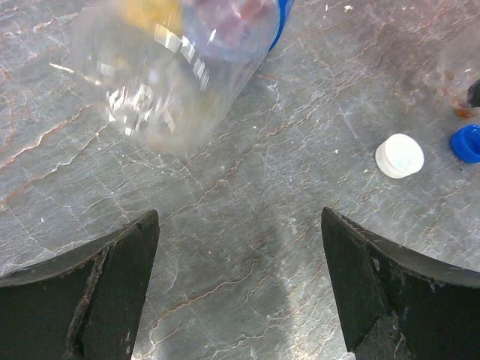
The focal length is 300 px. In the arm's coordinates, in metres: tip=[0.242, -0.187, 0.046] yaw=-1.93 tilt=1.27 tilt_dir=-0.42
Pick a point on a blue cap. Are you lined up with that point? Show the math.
Blue cap: pixel (466, 140)
Going straight down, the gripper lands at: (230, 234)
Error right in the image ≈ 0.191 m
Error up in the image ≈ 0.080 m
Image right, in the arm's axes = (cos(yaw), sin(yaw)) = (cos(-1.93), sin(-1.93)) = (-0.352, -0.936)
Image up, in the arm's axes = (-sin(yaw), cos(yaw)) = (0.936, -0.352)
Move = error right × image right + error up × image up = 0.191 × (-0.352, -0.936) + 0.080 × (0.936, -0.352) = (0.008, -0.207) m
Goal = tip + move = (0.242, -0.187) + (0.008, -0.207) = (0.250, -0.394) m
Length of the move = √(0.008² + (-0.207)²) = 0.207 m
Lined up (within 0.02 m)? 0.207 ≥ 0.02, so no
